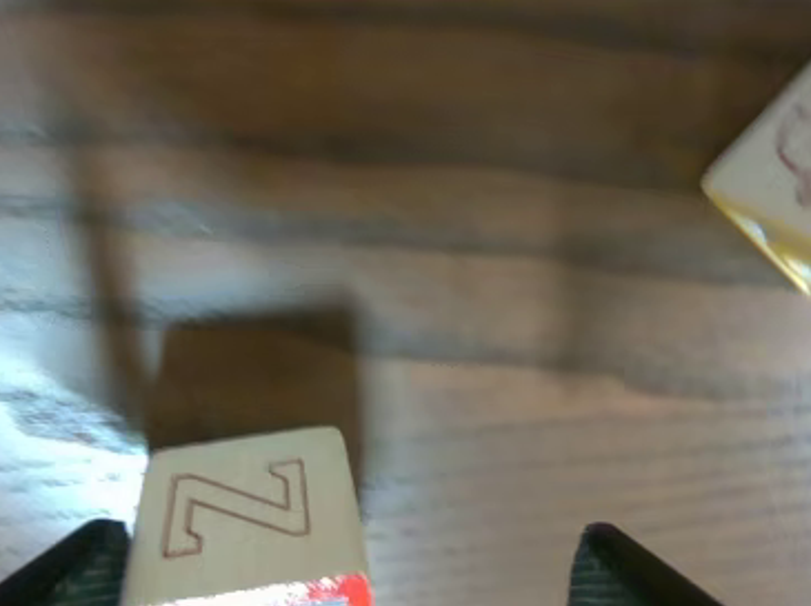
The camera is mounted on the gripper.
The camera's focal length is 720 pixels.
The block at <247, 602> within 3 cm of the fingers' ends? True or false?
true
